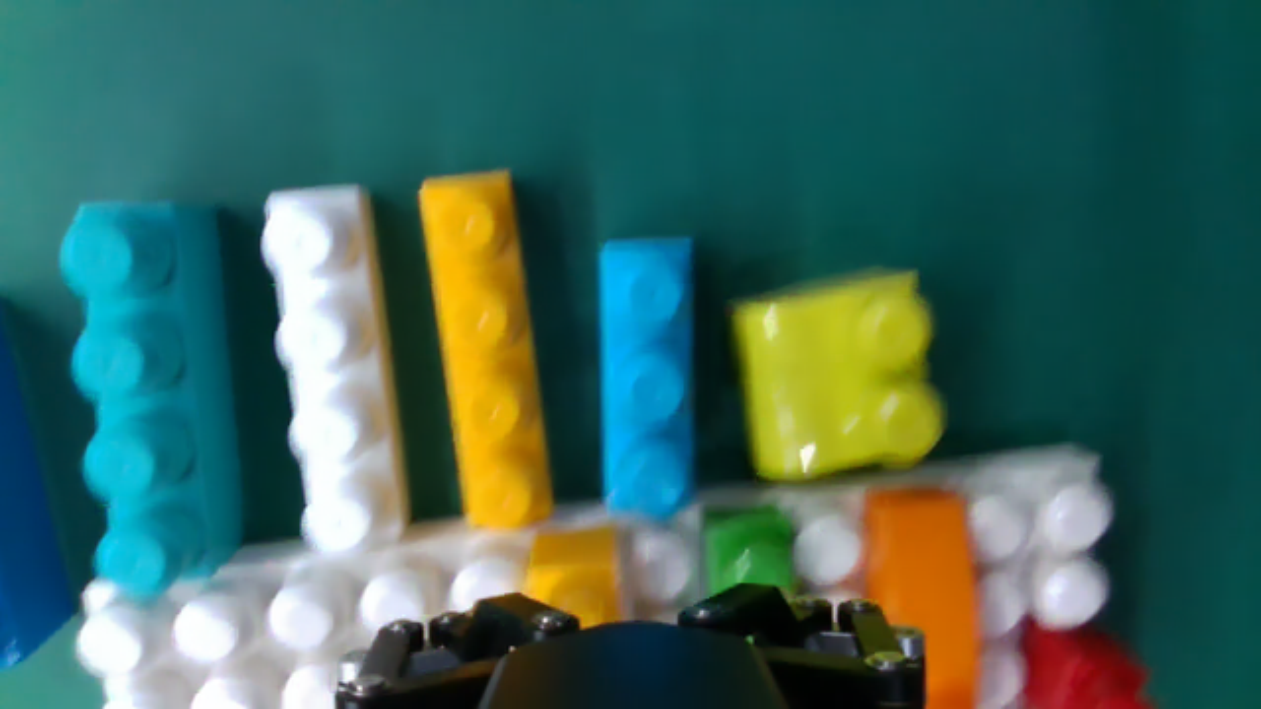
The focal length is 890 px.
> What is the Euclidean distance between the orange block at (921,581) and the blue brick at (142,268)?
~28.4cm
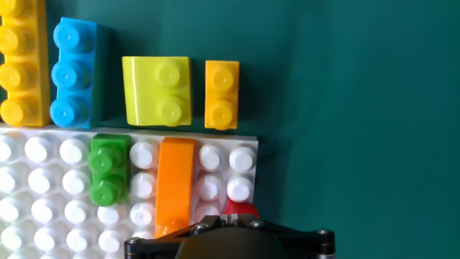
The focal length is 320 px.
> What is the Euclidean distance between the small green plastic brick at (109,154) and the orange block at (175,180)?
~6.3cm
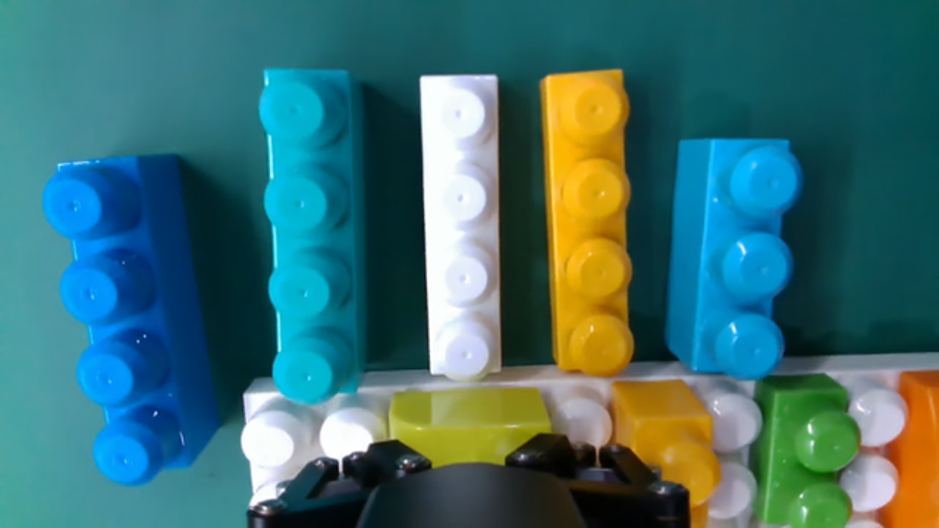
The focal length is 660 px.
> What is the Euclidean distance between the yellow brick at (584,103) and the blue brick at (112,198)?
~17.6cm
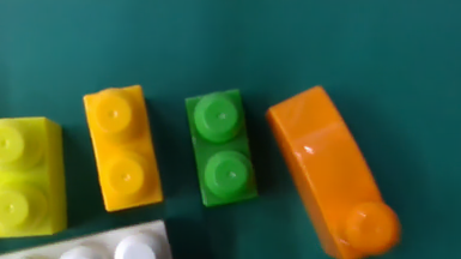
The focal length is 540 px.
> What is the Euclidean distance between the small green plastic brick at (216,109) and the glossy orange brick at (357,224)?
~9.4cm
